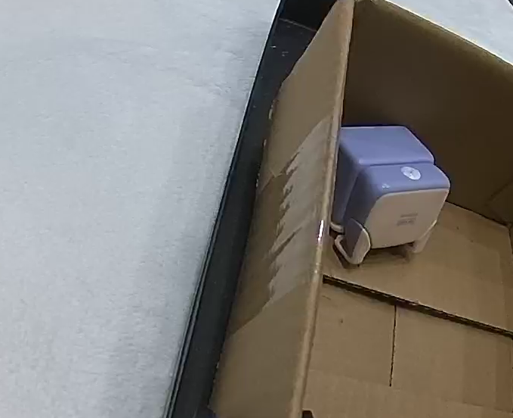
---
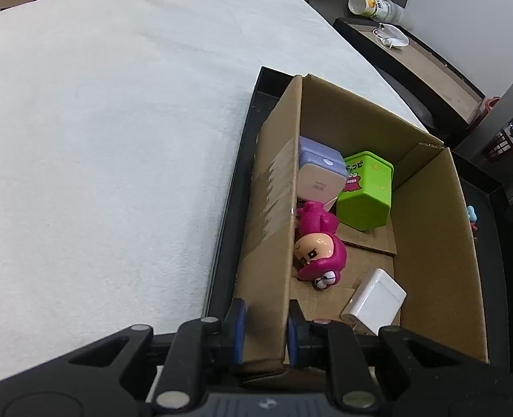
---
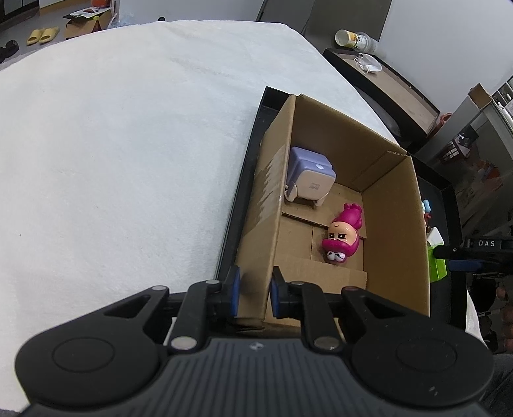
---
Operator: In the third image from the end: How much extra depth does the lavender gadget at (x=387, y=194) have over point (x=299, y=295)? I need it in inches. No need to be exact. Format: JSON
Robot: {"value_in": 3}
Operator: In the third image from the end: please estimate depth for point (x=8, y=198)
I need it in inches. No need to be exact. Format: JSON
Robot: {"value_in": 9}
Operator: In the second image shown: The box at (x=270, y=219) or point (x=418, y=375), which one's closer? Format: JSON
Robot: {"value": "point (x=418, y=375)"}
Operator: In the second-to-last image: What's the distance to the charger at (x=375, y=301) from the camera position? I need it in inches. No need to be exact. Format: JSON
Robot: {"value_in": 9}
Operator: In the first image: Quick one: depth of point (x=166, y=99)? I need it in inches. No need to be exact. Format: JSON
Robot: {"value_in": 11}
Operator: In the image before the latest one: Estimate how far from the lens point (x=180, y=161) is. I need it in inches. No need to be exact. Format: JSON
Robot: {"value_in": 10}
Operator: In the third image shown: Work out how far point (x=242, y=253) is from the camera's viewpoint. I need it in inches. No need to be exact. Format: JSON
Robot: {"value_in": 7}
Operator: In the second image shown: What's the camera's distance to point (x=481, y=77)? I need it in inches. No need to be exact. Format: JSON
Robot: {"value_in": 27}
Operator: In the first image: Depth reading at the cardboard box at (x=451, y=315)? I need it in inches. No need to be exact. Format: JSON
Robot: {"value_in": 10}
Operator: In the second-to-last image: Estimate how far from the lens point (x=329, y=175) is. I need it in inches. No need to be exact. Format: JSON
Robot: {"value_in": 9}
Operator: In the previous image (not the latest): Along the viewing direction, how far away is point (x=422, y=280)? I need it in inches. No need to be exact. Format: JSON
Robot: {"value_in": 9}
